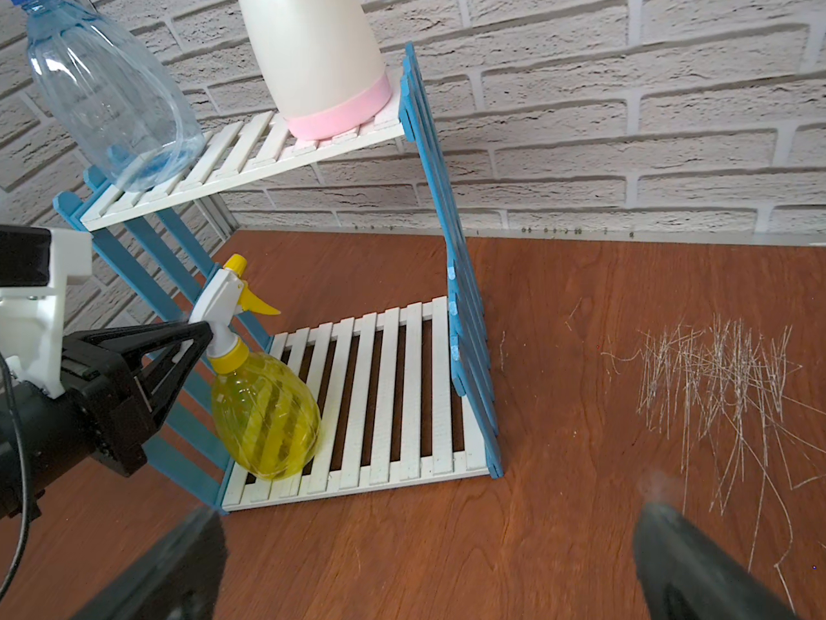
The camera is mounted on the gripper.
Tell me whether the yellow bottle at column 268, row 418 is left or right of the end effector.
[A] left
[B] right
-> [A] left
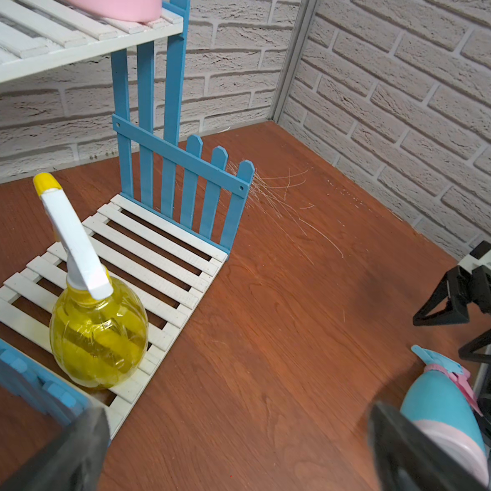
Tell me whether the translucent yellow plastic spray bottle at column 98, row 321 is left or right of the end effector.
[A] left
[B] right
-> [A] left
